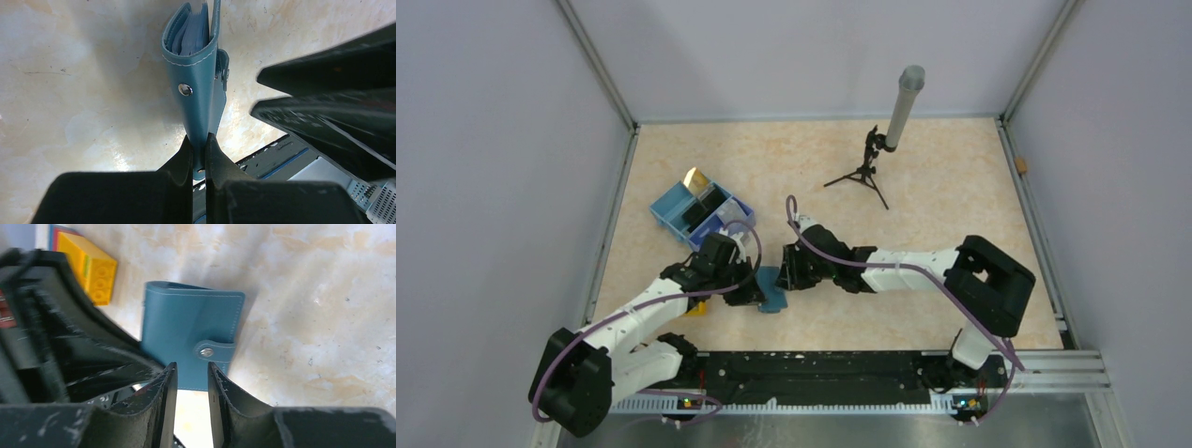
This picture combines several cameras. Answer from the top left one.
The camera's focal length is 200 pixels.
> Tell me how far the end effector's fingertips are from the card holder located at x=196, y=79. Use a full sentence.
The distance from the fingertips to the card holder located at x=196, y=79 is 7.3 centimetres.
